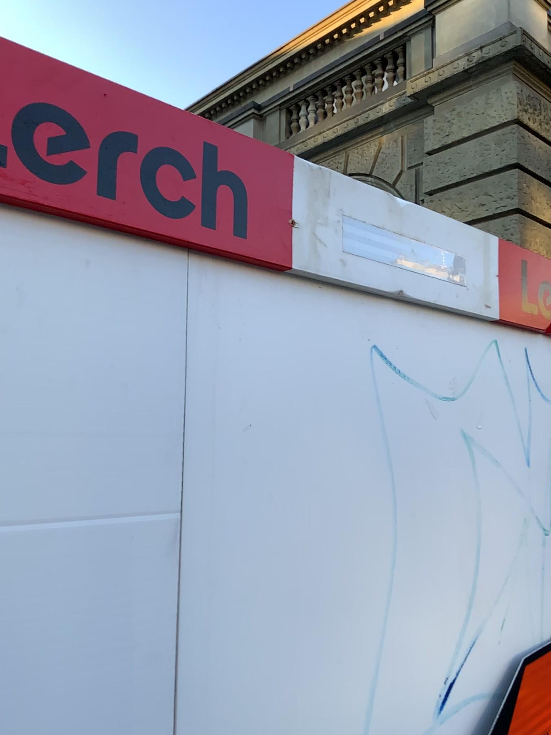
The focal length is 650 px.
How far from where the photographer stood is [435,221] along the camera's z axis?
106 centimetres

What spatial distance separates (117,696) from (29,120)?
555mm

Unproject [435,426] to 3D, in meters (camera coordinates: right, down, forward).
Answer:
(0.25, 0.09, 1.03)

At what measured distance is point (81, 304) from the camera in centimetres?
64

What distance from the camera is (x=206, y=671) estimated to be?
71cm

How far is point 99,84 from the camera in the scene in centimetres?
65

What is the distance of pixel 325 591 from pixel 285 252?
0.44 meters

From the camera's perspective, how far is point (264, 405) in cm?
79

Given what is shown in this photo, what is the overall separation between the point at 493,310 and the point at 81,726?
0.88 metres

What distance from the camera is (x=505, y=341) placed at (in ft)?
3.95

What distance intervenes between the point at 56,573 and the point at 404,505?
53 cm

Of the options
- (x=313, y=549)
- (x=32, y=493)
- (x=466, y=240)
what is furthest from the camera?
(x=466, y=240)

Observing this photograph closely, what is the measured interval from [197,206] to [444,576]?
0.68 meters

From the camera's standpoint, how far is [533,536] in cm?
119

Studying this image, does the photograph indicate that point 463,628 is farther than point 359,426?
Yes

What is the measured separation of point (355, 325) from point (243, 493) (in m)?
0.30

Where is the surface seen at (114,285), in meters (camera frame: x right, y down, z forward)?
(-0.17, -0.08, 0.67)

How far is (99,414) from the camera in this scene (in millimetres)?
645

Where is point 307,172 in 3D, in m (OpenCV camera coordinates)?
(0.04, -0.25, 0.84)

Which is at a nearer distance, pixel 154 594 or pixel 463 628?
pixel 154 594

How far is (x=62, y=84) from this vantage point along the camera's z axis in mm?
626

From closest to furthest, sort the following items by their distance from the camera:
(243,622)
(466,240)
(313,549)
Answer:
(243,622)
(313,549)
(466,240)

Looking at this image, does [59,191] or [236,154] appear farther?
[236,154]
